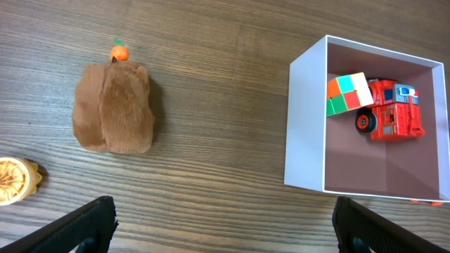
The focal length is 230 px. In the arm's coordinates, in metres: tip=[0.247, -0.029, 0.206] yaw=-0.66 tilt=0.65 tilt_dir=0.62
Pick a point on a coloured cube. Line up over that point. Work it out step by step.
Coloured cube: pixel (349, 95)
Spot straight below the gripper: (189, 177)
Gap right in the picture ≈ 0.215 m
Gap up in the picture ≈ 0.116 m
Picture right, in the arm's axes = (cos(yaw), sin(yaw)) = (cos(-0.66), sin(-0.66)) = (0.790, -0.613)
Picture up, in the arm's axes = (-sin(yaw), cos(yaw)) = (0.613, 0.790)
Move = gap right · picture right + gap up · picture up = 0.215 · (0.790, -0.613) + 0.116 · (0.613, 0.790) = (0.241, -0.040) m
Goal = tip + move = (0.247, -0.029) + (0.241, -0.040) = (0.488, -0.069) m
Distance to move = √(0.241² + (-0.040)²) = 0.244 m
Lined up before moving (within 0.02 m)? 0.244 ≥ 0.02, so no
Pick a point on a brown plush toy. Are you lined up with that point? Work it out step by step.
Brown plush toy: pixel (113, 119)
Spot straight below the gripper: (189, 177)
Gap right in the picture ≈ -0.080 m
Gap up in the picture ≈ 0.059 m
Picture right, in the arm's axes = (cos(yaw), sin(yaw)) = (cos(-0.66), sin(-0.66)) = (0.790, -0.613)
Picture up, in the arm's axes = (-sin(yaw), cos(yaw)) = (0.613, 0.790)
Move = gap right · picture right + gap up · picture up = -0.080 · (0.790, -0.613) + 0.059 · (0.613, 0.790) = (-0.027, 0.096) m
Goal = tip + move = (0.247, -0.029) + (-0.027, 0.096) = (0.220, 0.067) m
Distance to move = √((-0.027)² + 0.096²) = 0.100 m
Lined up (within 0.02 m)? 0.100 ≥ 0.02, so no
